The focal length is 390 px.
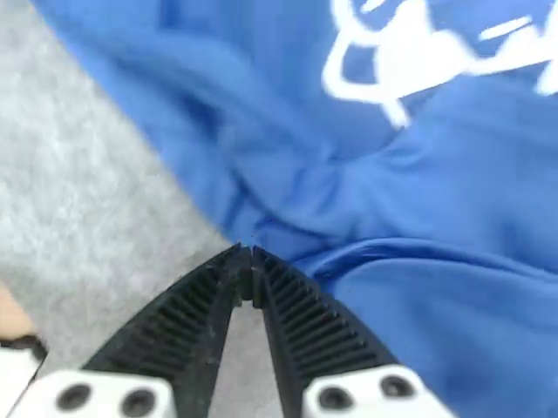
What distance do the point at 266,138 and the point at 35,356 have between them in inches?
5.92

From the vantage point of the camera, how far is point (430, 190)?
146 mm

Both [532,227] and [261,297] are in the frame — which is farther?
[532,227]

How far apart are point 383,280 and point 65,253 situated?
13.1 centimetres

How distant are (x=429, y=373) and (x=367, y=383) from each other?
0.109m

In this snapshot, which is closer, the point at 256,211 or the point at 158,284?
the point at 256,211

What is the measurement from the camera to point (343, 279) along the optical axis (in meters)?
0.154

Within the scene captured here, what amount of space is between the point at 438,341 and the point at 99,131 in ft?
0.515

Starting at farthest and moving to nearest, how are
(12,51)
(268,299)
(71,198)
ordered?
(71,198)
(12,51)
(268,299)

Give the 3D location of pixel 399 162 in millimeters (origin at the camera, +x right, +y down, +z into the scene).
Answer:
(45, -15, 144)

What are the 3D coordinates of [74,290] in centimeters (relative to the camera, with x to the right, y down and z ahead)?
(-8.7, 3.8, 17.4)

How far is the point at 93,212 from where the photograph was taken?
160mm

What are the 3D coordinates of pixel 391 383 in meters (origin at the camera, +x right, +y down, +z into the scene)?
(0.023, 0.035, 0.079)

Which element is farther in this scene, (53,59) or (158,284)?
(158,284)

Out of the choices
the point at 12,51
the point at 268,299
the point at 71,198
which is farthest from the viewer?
the point at 71,198

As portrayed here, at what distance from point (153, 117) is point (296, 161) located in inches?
2.08

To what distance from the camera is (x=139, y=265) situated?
16.8cm

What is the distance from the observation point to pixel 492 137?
140mm

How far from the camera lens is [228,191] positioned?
0.148m

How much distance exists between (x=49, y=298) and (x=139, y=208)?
0.209ft

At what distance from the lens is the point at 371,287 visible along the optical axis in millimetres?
155

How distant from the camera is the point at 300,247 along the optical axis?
153 mm

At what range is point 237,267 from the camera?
0.122m
